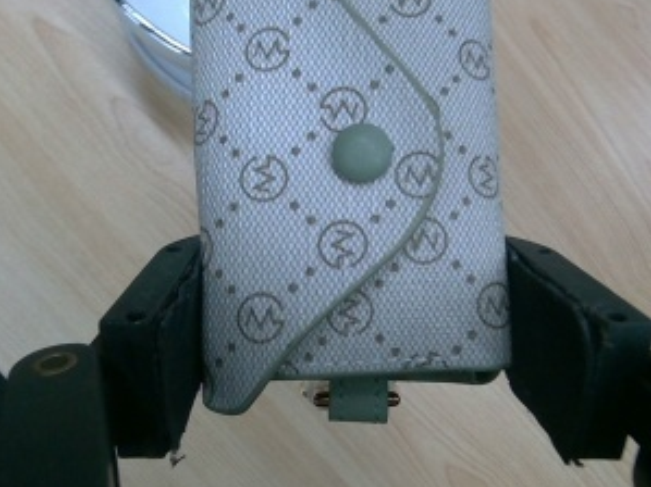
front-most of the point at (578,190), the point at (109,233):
point at (109,233)
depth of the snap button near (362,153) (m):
0.081
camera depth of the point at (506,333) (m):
0.088
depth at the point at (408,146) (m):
0.083
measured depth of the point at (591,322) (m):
0.070
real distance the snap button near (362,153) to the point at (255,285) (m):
0.029
